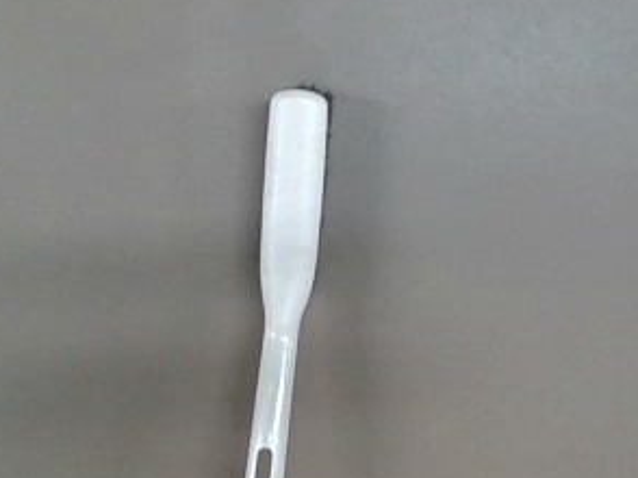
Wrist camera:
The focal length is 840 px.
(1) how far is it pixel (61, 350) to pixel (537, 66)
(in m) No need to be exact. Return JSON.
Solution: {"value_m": 0.40}
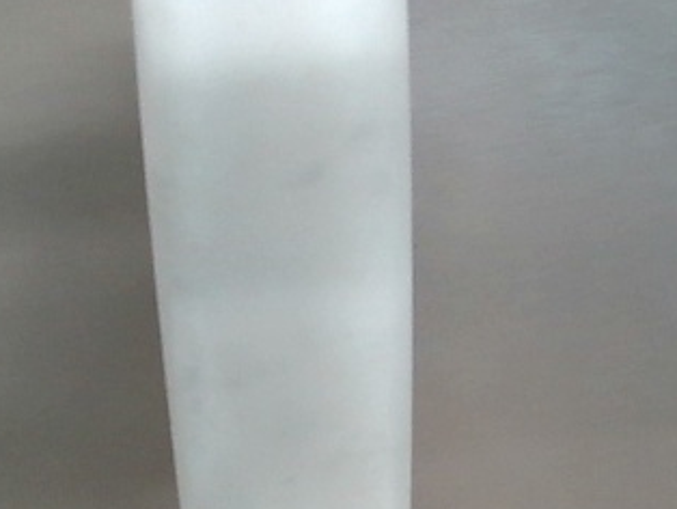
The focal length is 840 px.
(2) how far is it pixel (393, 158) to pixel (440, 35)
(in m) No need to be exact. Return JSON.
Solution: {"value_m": 0.16}
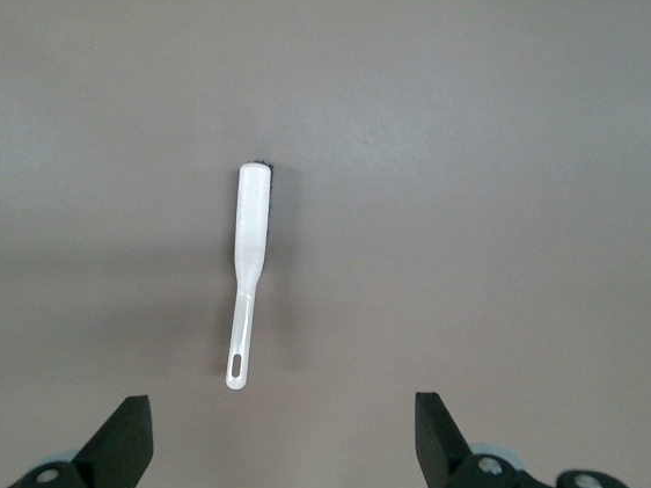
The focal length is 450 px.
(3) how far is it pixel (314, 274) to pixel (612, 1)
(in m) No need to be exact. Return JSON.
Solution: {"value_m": 0.53}
